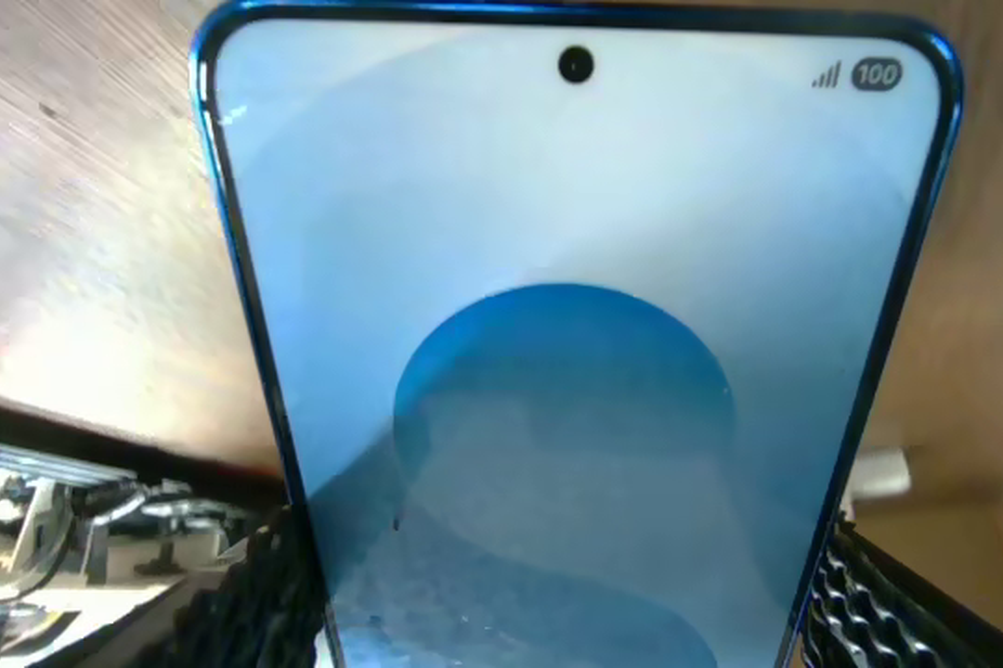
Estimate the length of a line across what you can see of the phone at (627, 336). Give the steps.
Actual size ≈ 7.7 cm
Endpoints: (251, 331), (888, 340)
Size in pixels = √((888 - 251)² + (340 - 331)²) = 637 px
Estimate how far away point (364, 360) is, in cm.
7.5
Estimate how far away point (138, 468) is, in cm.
44.3
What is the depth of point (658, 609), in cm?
9.1
